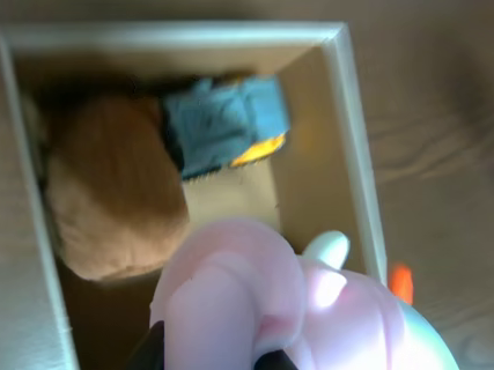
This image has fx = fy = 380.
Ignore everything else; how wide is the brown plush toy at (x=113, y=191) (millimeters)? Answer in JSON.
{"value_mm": 69}
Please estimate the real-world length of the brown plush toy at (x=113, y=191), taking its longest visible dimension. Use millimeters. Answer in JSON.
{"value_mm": 100}
